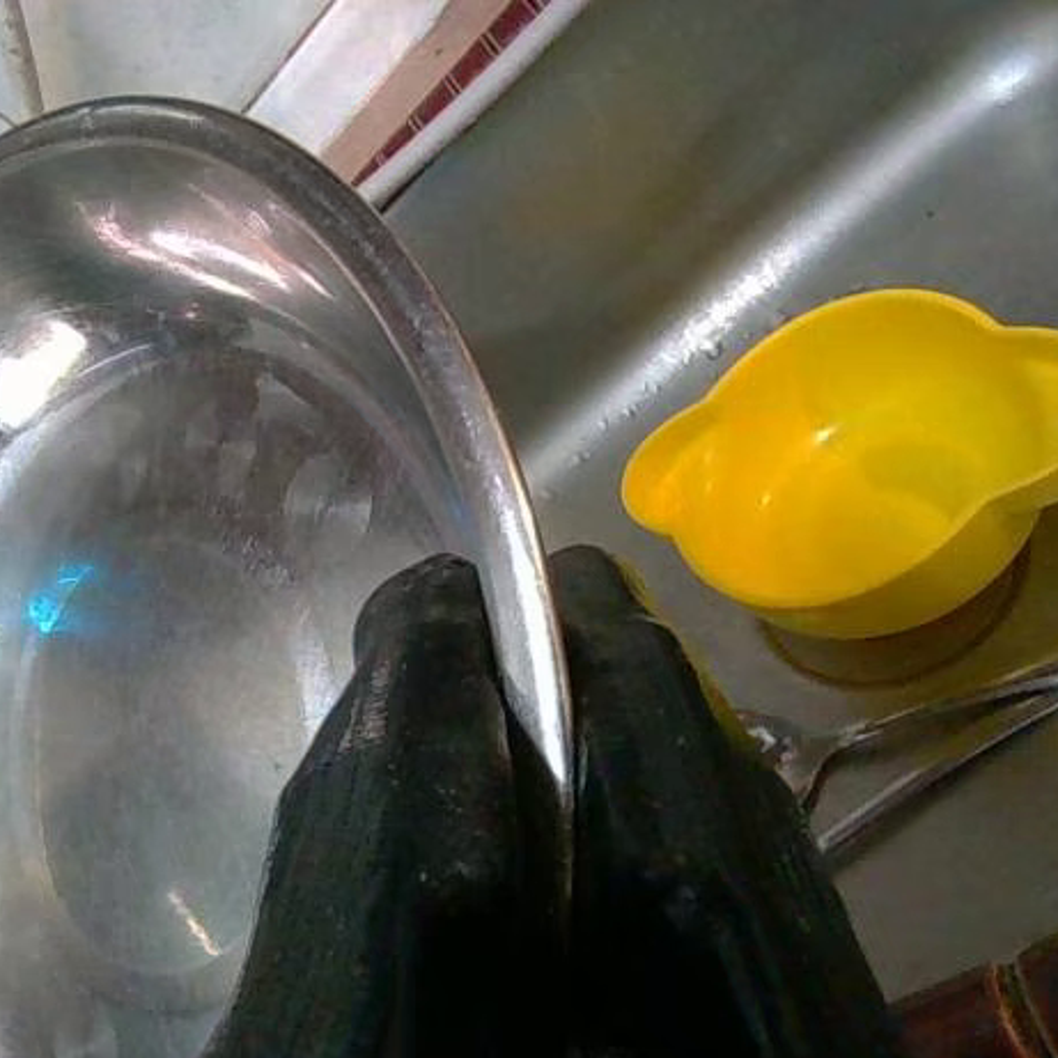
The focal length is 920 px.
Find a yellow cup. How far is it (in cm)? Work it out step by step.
Pixel: (870, 480)
Edges: (781, 327), (997, 580)
Size in the image = √((997 - 781)² + (580 - 327)²) = 333 px
True size ≈ 10.1 cm
Distance from the camera = focal length · true size / size in the image = 920 · 10.1 / 333 = 27.9 cm
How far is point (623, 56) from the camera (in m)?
0.319
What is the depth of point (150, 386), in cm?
16.3
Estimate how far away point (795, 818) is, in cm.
6.4
